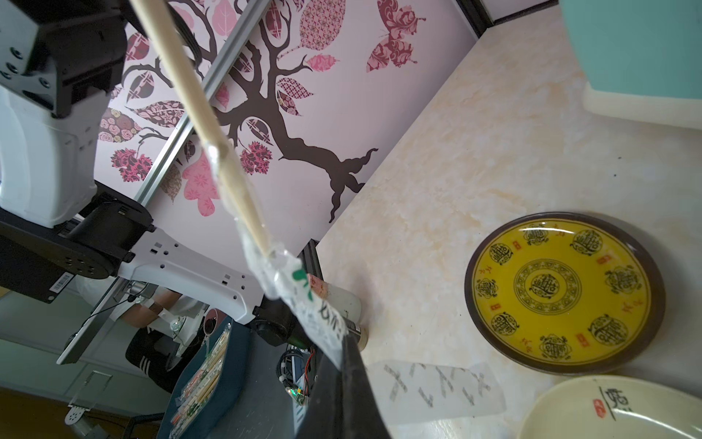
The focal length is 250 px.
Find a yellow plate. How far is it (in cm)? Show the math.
Position in the image: (566, 293)
Edges: (565, 213), (565, 373)
Apparent size = 373 - 213 = 160 px
Real size ≈ 14.2 cm
Distance from the camera = focal length * real size / apparent size = 250 * 14.2 / 160 = 22.2 cm
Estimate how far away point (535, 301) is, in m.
0.248
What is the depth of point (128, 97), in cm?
54.7
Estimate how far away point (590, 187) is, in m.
0.265
